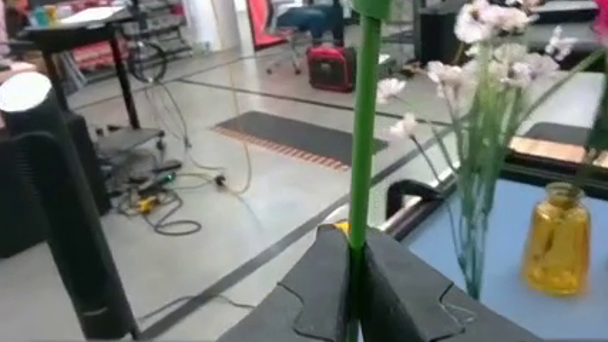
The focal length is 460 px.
Figure out whether point <331, 200> or point <342, 137> is nearer the camera.
Answer:
point <331, 200>
So how far away from us is point <403, 71> in this picture, in feet? Leave out the unit.
Answer:
14.7
What depth does the camera see point <187, 200> at, in feet? Leave out the unit.
Answer:
9.0
Which sits in front relative to the camera, point <279, 86> or point <134, 252>?
Answer:
point <134, 252>
Depth estimate for point <51, 297>, please. Give it in feet. Leave out the unit.
Answer:
6.7
Give me the direct distance from point <403, 71> to point <134, 252>. Give it in feet. Leave out the unit.
Answer:
10.3
